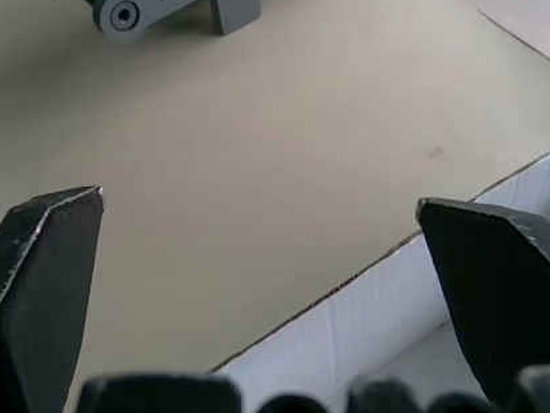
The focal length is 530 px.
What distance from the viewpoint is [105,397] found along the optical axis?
4.8 centimetres

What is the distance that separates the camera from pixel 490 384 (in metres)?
0.085

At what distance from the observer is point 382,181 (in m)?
0.315

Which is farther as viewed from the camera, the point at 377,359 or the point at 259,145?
the point at 259,145

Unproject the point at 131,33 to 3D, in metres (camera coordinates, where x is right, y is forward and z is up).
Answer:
(-0.101, 0.358, 0.122)

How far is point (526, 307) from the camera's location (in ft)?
0.249

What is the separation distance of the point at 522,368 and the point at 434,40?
0.361 metres

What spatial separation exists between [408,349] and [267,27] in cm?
28.1

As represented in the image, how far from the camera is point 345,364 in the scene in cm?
21.3

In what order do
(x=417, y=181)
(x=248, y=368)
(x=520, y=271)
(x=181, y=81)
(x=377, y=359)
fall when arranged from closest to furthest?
(x=520, y=271) → (x=248, y=368) → (x=377, y=359) → (x=417, y=181) → (x=181, y=81)

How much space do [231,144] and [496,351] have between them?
10.85 inches

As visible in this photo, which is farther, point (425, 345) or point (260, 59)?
point (260, 59)

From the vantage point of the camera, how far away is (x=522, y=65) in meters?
0.370

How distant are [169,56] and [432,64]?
0.652 ft

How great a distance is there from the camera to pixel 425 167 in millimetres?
319

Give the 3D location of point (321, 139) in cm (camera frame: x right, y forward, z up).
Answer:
(3.0, 34.1, 4.4)

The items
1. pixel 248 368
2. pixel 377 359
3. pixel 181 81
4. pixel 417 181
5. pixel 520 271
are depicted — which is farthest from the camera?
pixel 181 81

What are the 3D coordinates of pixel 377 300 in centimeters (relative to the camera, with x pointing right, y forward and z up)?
(3.6, 19.4, -3.3)

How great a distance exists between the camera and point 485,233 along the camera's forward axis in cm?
8.6

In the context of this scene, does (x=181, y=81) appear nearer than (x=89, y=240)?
No

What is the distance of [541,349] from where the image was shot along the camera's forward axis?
0.073 meters

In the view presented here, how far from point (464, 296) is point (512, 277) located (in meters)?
0.015

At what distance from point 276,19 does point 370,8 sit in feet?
0.253
